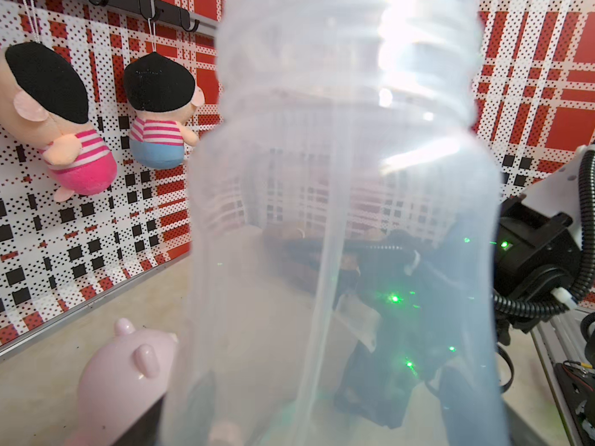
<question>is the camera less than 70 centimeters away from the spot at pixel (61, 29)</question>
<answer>Yep</answer>
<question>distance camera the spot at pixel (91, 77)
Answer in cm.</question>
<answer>48.9 centimeters</answer>
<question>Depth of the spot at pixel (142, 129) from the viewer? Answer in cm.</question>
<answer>50.7 centimeters</answer>
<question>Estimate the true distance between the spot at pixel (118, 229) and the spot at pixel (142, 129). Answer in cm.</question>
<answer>20.5 centimeters</answer>
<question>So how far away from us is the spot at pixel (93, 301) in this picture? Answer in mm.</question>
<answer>541 millimeters</answer>
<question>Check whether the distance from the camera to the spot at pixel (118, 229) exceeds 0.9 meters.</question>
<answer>Nope</answer>
